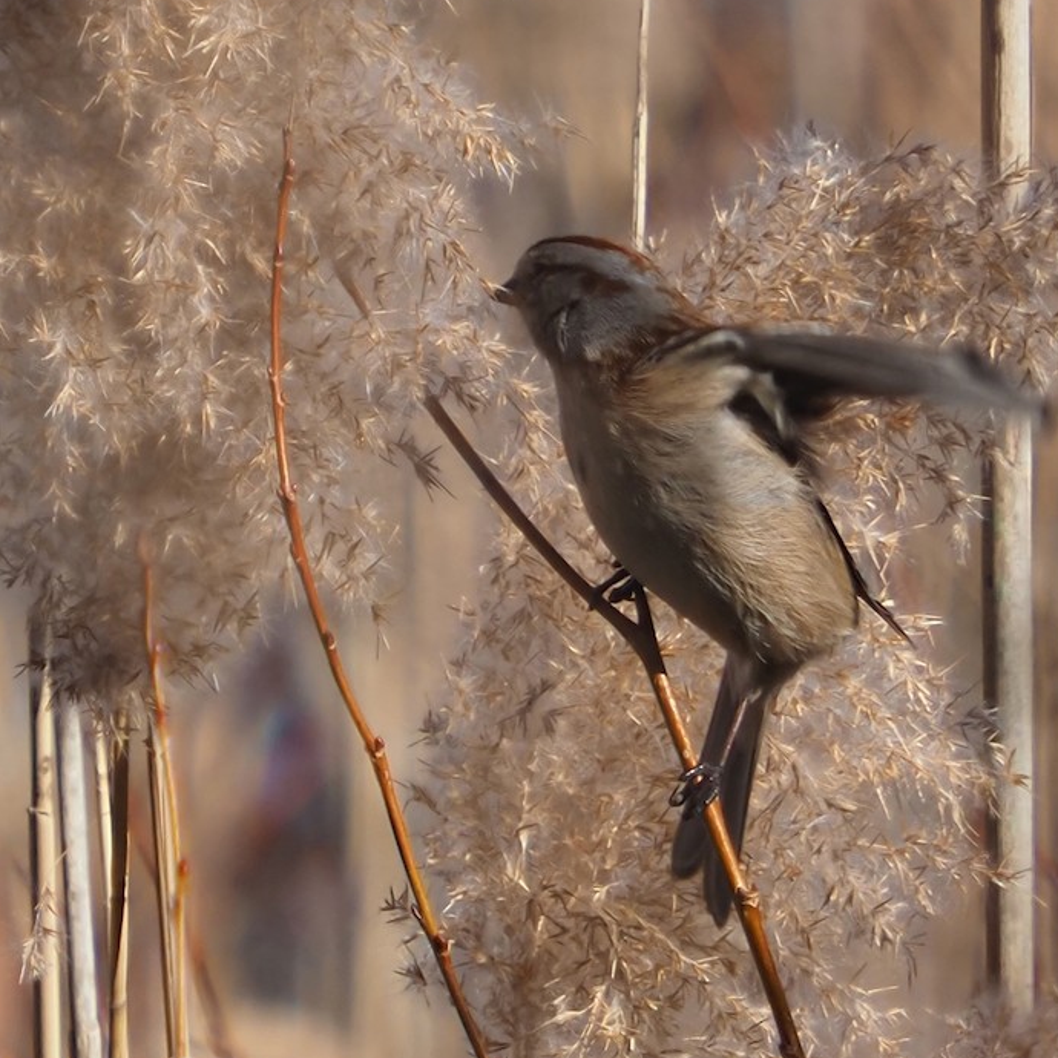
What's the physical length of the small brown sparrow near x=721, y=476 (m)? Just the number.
0.14
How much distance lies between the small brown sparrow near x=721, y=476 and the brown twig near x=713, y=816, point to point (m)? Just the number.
0.07
